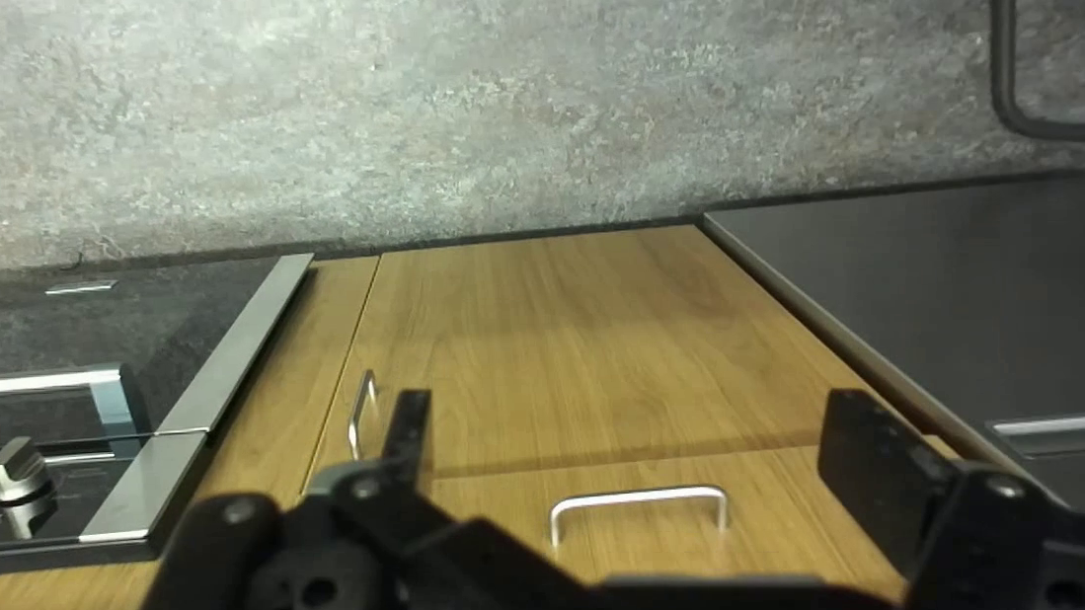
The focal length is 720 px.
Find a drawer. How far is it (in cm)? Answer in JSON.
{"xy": [603, 349], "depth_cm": 70.7}
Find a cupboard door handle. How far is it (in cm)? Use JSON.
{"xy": [700, 490], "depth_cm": 43.9}
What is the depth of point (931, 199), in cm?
100.8
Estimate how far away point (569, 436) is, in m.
0.569
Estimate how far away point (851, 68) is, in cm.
110.0
